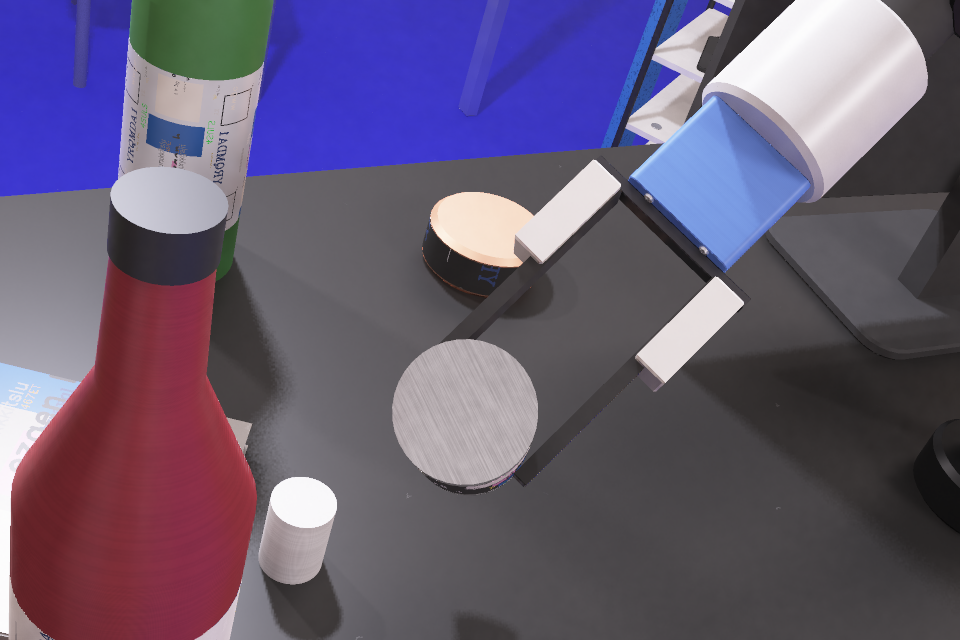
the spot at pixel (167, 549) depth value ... 13.9 inches
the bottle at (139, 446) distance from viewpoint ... 13.4 inches
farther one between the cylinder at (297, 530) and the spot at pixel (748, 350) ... The spot at pixel (748, 350)
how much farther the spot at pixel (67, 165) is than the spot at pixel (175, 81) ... 67.1 inches
